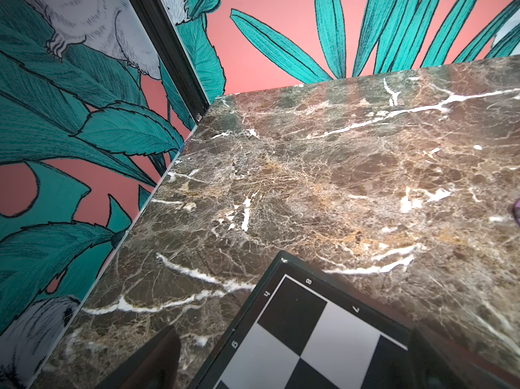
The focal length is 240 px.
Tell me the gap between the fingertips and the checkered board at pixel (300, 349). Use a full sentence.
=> The distance separating the checkered board at pixel (300, 349) from the fingertips is 4.2 cm.
